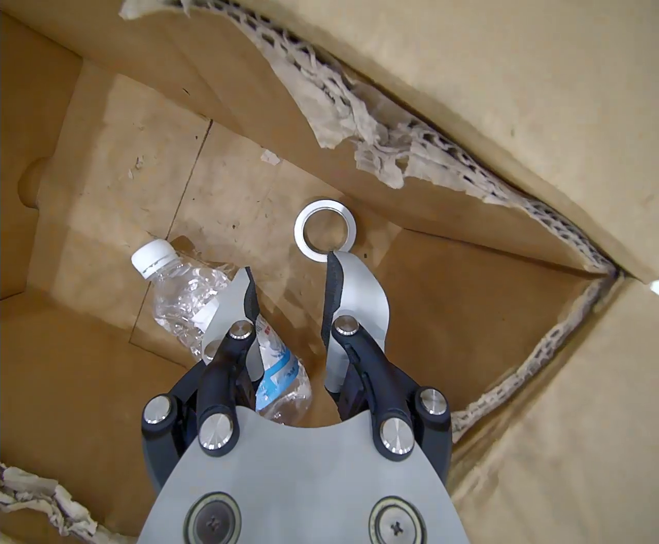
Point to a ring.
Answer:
(299,228)

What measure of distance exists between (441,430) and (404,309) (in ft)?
0.326

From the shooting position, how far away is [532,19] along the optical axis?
0.145 feet

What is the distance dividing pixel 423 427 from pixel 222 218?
20.2cm

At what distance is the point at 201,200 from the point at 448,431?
8.61 inches

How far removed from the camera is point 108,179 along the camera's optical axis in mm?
202

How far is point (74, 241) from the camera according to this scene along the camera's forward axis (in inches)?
8.41

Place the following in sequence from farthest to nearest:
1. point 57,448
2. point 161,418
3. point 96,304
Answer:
1. point 96,304
2. point 57,448
3. point 161,418

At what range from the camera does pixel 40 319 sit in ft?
0.681

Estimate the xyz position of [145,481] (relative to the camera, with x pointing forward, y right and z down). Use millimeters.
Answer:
(147, -105, 136)

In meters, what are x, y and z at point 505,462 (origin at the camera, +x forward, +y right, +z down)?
(0.074, 0.063, 0.064)

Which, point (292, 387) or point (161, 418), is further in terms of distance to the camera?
point (292, 387)

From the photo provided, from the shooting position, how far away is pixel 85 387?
0.179 meters

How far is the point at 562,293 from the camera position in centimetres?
7.3

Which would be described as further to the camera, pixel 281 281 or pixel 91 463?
pixel 281 281

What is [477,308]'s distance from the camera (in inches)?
4.07

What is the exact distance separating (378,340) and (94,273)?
0.261 meters

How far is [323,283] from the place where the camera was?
22.7 centimetres
